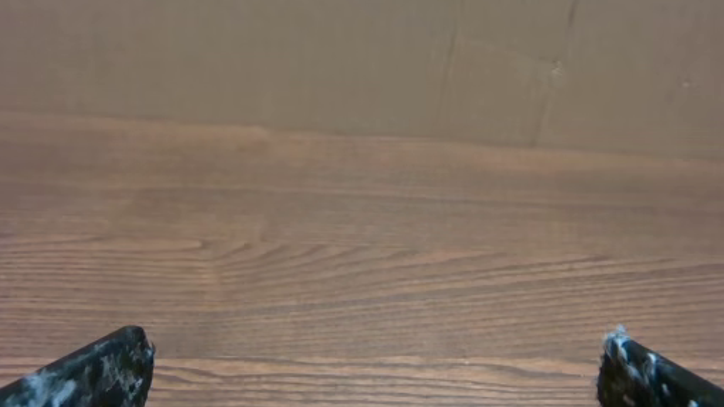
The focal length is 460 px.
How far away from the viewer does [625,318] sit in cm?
35.8

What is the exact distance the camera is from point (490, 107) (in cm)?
61.5

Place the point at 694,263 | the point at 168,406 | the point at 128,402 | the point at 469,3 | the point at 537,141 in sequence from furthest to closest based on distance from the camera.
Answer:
the point at 537,141 → the point at 469,3 → the point at 694,263 → the point at 168,406 → the point at 128,402

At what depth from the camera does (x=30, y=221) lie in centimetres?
39.5

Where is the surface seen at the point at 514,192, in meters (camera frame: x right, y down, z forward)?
(0.175, -0.013, 0.521)

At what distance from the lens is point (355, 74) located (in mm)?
581

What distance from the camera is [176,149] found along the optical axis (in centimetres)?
53.2

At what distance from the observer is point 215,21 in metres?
0.537

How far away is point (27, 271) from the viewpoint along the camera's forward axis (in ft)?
1.136

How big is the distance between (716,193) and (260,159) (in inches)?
22.60

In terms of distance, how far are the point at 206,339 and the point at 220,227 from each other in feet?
0.415

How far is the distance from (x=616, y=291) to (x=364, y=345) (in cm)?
22.9

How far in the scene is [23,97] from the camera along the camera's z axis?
564mm

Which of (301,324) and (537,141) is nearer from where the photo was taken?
(301,324)

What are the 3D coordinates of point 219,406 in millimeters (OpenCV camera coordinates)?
(-81, 116, 269)

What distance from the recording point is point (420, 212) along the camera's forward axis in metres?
0.466

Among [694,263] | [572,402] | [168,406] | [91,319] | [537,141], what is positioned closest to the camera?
[168,406]

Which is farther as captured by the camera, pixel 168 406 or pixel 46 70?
pixel 46 70

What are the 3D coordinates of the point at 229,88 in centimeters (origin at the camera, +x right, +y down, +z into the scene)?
(-16.4, -14.3, 57.6)

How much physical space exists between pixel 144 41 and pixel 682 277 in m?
0.620

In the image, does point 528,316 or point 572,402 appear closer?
point 572,402

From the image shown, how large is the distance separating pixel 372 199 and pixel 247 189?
0.127m

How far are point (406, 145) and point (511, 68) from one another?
170 mm
